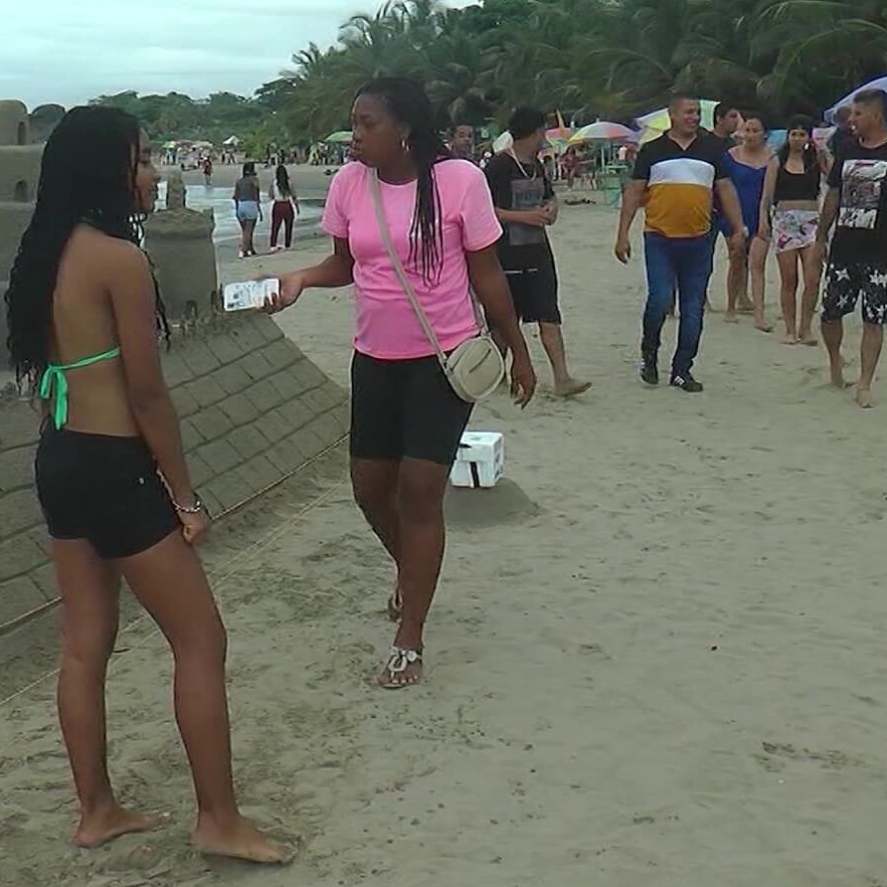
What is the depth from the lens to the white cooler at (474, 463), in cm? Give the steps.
Opposite edges: (478, 430), (478, 489)
Physical span across the line of sight ≈ 26.4 cm
Apparent span = 489 - 430 = 59 px
Focal length ≈ 1400 px
Depth = focal length * physical span / apparent span = 1400 * 26.4 / 59 = 626.4 cm
